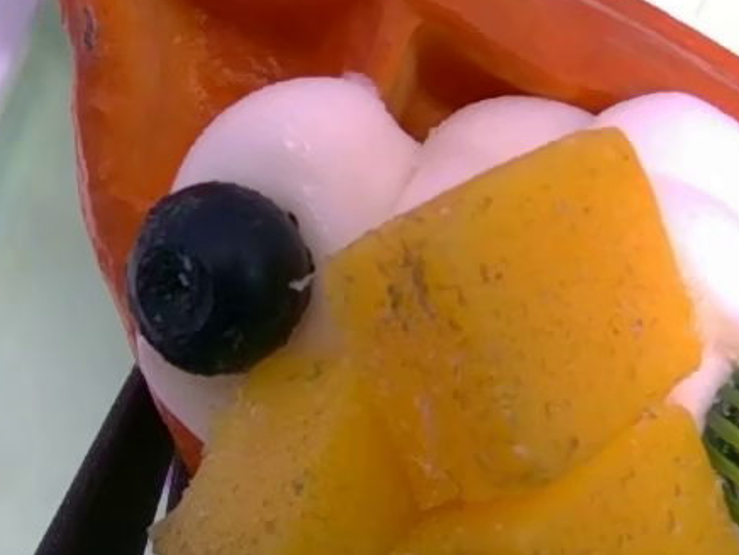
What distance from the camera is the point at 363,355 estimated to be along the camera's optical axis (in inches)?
2.87

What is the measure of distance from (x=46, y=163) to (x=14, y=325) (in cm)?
4.3

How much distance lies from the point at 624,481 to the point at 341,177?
30 millimetres

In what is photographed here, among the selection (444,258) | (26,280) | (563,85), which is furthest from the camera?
(26,280)

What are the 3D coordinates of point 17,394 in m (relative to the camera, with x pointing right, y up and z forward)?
(-0.090, -0.030, 0.279)

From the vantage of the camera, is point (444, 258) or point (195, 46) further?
point (195, 46)

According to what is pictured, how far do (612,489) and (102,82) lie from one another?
0.188 ft

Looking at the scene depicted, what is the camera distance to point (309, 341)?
77 mm

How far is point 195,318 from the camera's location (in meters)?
0.07

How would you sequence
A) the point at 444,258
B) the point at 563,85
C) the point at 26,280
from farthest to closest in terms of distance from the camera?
1. the point at 26,280
2. the point at 563,85
3. the point at 444,258

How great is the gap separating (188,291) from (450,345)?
19 millimetres

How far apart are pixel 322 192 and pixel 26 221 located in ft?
0.74

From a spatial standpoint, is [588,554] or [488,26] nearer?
[588,554]

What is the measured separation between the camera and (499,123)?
0.272 ft

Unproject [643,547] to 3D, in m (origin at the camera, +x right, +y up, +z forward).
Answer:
(0.018, -0.018, 0.070)

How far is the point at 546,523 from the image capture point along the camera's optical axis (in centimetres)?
6.7

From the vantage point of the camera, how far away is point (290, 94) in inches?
3.38

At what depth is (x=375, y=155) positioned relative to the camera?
8.3cm

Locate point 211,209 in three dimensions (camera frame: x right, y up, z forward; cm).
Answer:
(-1.1, 0.4, 7.6)

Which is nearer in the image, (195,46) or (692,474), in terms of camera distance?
(692,474)

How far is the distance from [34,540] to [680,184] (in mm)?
229

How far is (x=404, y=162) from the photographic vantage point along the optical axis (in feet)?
0.28

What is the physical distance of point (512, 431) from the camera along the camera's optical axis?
6.8cm
